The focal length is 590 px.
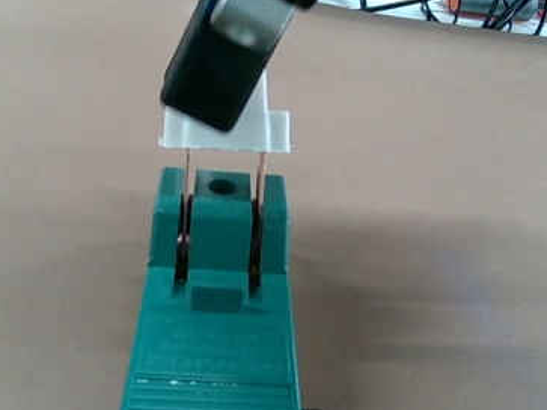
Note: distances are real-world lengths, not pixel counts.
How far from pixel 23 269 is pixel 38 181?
0.06 metres

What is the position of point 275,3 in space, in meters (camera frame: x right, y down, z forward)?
(0.000, -0.049, 0.143)

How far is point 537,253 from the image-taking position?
26.7 centimetres

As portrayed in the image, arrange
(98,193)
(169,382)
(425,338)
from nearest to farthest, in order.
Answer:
(169,382)
(425,338)
(98,193)

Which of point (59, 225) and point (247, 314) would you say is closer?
point (247, 314)

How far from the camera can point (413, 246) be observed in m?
0.26

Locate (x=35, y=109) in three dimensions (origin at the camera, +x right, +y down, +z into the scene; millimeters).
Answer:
(-128, -51, 307)

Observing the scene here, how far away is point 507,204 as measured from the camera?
0.30 meters

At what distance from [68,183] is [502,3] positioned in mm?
556

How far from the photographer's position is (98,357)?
179mm

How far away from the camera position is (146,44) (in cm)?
41.1

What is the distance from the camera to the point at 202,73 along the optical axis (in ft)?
0.49

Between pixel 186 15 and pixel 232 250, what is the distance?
14.10 inches

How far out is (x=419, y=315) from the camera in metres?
0.22

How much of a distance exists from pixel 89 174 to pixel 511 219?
0.20 metres

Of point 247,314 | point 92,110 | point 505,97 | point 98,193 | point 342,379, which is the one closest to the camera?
point 247,314

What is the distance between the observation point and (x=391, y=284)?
23.3 centimetres

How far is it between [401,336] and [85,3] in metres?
0.39

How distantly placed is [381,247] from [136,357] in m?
0.14

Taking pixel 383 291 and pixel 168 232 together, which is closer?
pixel 168 232

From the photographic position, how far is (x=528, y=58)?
1.733 feet

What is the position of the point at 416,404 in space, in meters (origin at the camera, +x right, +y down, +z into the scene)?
(0.045, 0.063, 0.185)

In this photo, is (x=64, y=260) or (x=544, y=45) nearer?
(x=64, y=260)
